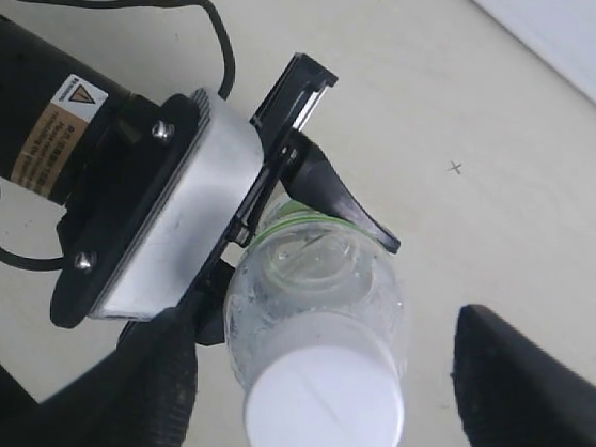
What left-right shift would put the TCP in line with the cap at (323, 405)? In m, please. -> 0.001 left
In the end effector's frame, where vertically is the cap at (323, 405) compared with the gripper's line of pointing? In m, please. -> 0.019 down
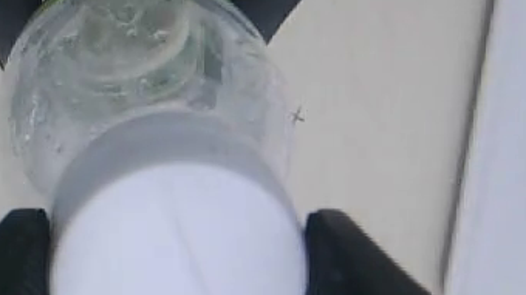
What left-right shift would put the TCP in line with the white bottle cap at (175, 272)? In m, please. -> 0.001 left
